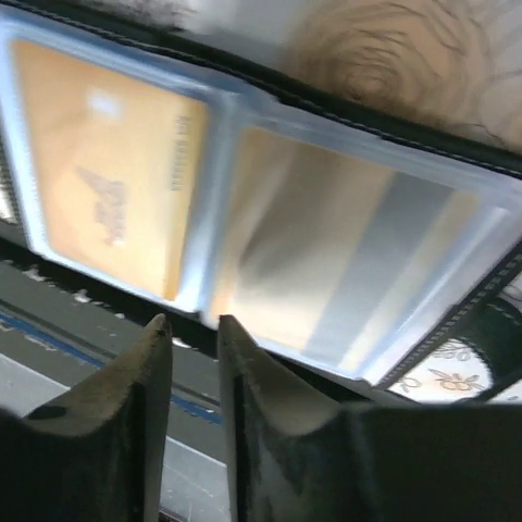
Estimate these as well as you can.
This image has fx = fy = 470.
If a crop mistakenly cut the gold VIP credit card @ column 116, row 129 out of the photo, which half was removed, right or left? -> left
If the card holder @ column 350, row 227 were pushed a little toward the left edge of the frame, would it get farther from the centre? -> no
